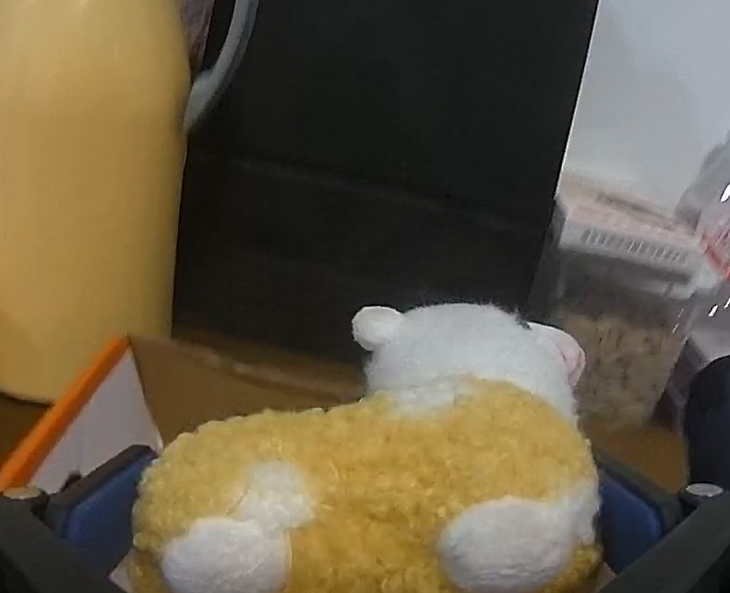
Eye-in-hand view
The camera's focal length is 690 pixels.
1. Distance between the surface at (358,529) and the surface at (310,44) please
roughly 0.391 m
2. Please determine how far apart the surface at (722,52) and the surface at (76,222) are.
About 0.500 m, straight-line.
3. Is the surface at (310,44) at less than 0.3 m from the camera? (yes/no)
no
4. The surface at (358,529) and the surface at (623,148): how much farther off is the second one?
Approximately 0.427 m.
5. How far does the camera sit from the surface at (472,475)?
The surface at (472,475) sits about 0.110 m away.
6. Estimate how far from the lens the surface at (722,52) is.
It's roughly 0.491 m from the lens.
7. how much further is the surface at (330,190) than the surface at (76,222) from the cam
Depth difference is 0.123 m.
